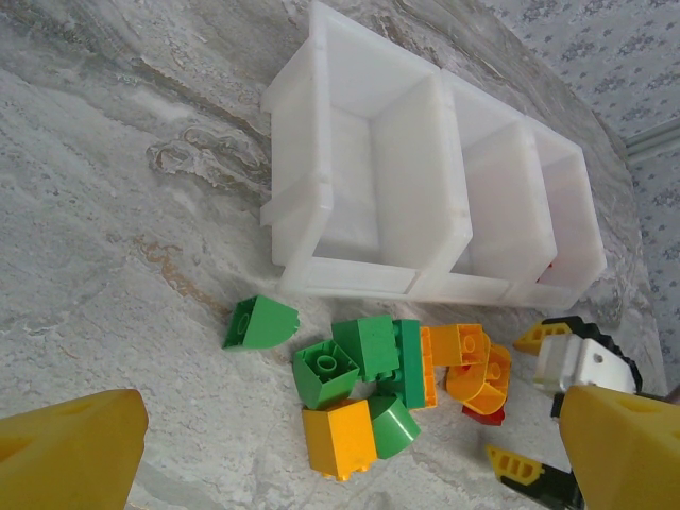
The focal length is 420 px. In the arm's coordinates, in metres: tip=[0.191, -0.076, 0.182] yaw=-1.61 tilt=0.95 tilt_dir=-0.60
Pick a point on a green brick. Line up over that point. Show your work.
Green brick: pixel (260, 322)
Where the gripper would land: (159, 399)
Error right in the image ≈ 0.043 m
Error up in the image ≈ 0.043 m
Image right, in the arm's axes = (cos(yaw), sin(yaw)) = (cos(-1.61), sin(-1.61)) = (-0.039, -0.999)
Image up, in the arm's axes = (-sin(yaw), cos(yaw)) = (0.999, -0.039)
Move = error right * image right + error up * image up = 0.043 * (-0.039, -0.999) + 0.043 * (0.999, -0.039) = (0.041, -0.045) m
New position = tip + move = (0.191, -0.076) + (0.041, -0.045) = (0.232, -0.121) m
Distance to move = sqrt(0.041^2 + (-0.045)^2) = 0.061 m
Lined up already (within 0.02 m)? 0.061 >= 0.02, so no
